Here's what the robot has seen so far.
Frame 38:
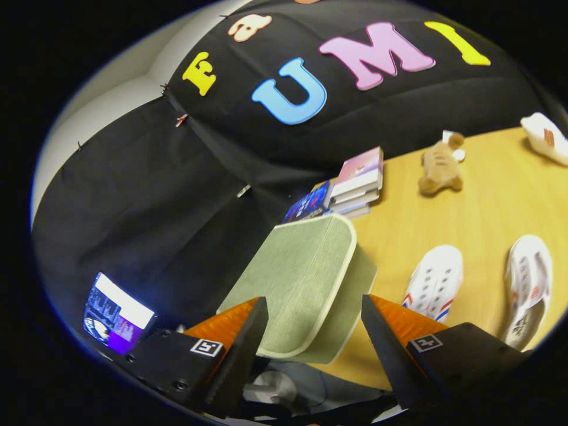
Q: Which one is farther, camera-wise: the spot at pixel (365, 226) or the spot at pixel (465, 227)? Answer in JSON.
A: {"estimate": "spot at pixel (365, 226)"}
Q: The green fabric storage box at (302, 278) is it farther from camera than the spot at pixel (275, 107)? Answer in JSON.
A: {"estimate": false}
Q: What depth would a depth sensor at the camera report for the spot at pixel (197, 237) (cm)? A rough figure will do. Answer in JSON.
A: {"estimate_cm": 104}
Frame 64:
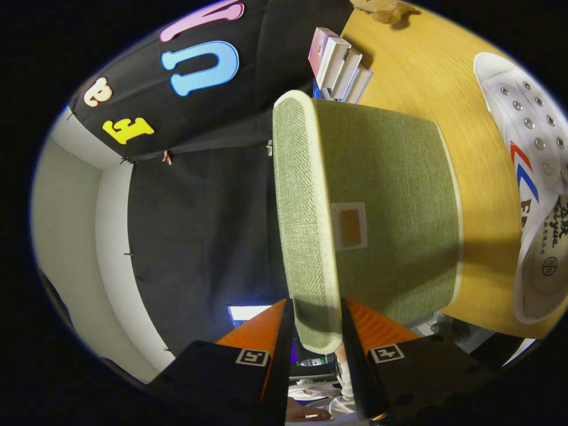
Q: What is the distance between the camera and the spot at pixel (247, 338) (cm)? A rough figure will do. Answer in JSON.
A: {"estimate_cm": 8}
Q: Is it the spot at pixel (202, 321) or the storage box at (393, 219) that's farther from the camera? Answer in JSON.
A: {"estimate": "spot at pixel (202, 321)"}
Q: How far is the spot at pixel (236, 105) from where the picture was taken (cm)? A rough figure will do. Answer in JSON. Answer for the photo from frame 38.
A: {"estimate_cm": 88}
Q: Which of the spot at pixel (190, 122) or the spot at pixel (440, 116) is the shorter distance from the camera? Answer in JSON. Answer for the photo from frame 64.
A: {"estimate": "spot at pixel (440, 116)"}
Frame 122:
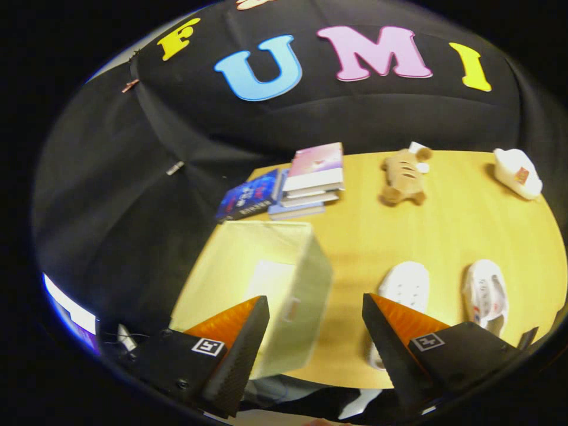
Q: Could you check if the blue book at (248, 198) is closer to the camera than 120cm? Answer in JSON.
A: {"estimate": true}
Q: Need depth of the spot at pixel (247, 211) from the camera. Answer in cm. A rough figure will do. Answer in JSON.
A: {"estimate_cm": 62}
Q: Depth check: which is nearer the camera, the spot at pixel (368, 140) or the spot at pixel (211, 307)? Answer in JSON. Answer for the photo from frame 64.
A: {"estimate": "spot at pixel (368, 140)"}
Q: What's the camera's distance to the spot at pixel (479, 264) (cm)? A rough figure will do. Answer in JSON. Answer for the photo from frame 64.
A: {"estimate_cm": 12}
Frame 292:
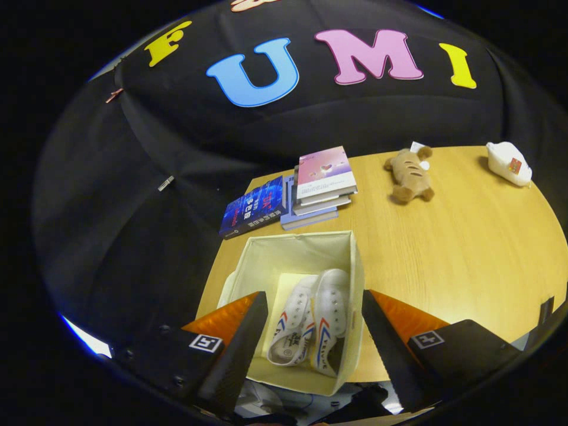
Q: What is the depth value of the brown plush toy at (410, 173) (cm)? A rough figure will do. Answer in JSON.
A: {"estimate_cm": 44}
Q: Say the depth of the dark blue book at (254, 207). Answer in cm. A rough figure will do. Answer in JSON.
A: {"estimate_cm": 63}
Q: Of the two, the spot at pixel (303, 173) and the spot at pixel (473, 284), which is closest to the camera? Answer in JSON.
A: {"estimate": "spot at pixel (473, 284)"}
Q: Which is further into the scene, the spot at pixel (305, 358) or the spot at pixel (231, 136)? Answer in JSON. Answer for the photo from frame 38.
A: {"estimate": "spot at pixel (231, 136)"}
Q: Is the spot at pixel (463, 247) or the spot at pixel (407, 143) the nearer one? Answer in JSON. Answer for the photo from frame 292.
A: {"estimate": "spot at pixel (463, 247)"}
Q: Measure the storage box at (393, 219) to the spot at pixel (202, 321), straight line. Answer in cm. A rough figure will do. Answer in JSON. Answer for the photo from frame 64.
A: {"estimate_cm": 135}
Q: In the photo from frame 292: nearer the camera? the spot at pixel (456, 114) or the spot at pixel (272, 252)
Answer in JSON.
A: {"estimate": "spot at pixel (272, 252)"}
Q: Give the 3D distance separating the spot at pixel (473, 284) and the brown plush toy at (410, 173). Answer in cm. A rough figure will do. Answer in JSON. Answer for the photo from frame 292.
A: {"estimate_cm": 37}
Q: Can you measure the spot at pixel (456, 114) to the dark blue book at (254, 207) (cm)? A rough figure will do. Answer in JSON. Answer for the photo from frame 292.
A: {"estimate_cm": 94}
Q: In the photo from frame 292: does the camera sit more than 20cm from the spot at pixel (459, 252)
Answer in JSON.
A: {"estimate": true}
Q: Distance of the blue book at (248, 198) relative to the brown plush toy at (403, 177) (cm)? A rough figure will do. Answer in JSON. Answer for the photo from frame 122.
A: {"estimate_cm": 47}
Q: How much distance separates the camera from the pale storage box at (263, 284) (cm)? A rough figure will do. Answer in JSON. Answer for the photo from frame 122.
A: {"estimate_cm": 43}
